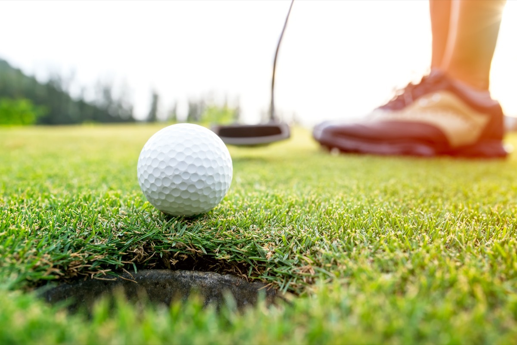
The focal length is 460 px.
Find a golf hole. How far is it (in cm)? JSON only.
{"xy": [162, 290], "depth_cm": 19.5}
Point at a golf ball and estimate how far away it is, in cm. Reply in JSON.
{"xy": [185, 170], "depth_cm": 21.2}
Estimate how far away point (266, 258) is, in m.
0.19
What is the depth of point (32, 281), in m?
0.18
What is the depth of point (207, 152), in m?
0.22
